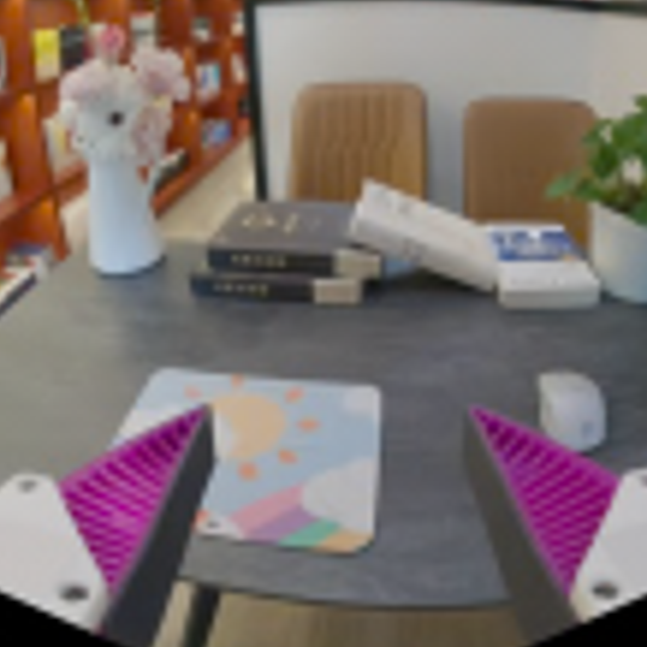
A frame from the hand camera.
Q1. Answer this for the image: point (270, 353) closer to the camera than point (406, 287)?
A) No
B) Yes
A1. B

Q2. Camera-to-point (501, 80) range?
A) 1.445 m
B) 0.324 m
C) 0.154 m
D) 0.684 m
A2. A

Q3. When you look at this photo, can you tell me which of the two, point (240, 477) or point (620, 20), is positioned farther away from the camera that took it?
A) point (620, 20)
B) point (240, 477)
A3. A

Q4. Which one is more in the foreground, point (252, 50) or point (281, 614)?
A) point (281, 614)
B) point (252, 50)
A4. A

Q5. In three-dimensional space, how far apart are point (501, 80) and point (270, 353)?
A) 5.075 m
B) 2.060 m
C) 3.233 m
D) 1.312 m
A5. D

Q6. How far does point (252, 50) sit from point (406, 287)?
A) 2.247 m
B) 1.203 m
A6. B

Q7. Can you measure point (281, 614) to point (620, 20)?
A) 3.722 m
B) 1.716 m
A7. B

